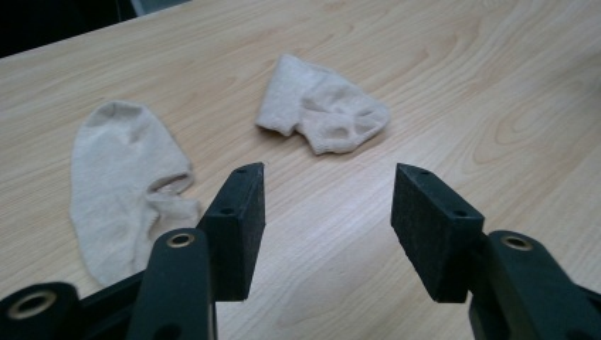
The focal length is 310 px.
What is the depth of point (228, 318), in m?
0.162
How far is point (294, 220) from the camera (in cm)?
19.9
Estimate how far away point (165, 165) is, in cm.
23.3
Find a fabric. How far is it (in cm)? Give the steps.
Location: (132, 176)
Edge pixels: (71, 204), (190, 170)
Size in pixels = sqrt((190 - 71)**2 + (204 - 170)**2) = 124 px
Physical size ~ 8.4 cm
Depth = focal length * physical size / size in pixels = 310 * 8.4 / 124 = 21.0 cm
